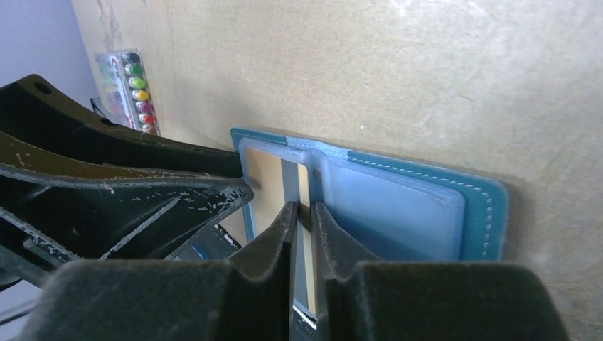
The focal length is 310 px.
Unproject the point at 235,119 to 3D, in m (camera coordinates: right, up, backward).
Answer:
(-0.046, 0.036, -0.196)

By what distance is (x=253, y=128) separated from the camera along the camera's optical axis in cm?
18.2

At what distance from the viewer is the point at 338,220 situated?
14.3 cm

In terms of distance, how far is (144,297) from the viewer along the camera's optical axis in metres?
0.031

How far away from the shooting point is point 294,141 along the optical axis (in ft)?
0.500

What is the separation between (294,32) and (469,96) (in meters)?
0.079

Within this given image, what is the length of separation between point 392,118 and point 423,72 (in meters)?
0.019

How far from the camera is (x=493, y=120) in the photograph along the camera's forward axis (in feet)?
0.279

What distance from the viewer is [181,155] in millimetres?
176

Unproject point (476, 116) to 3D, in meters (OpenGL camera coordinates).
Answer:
(0.048, 0.017, -0.088)

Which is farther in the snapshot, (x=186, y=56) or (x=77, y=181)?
(x=186, y=56)

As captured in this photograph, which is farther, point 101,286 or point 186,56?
point 186,56

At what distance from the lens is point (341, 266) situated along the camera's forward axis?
74 mm

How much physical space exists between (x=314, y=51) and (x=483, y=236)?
0.304 ft

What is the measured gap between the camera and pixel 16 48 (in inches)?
18.75

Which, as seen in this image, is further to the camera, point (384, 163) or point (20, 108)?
point (20, 108)

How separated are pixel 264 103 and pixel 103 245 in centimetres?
10.7

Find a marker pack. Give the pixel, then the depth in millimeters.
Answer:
(131, 89), 318 millimeters
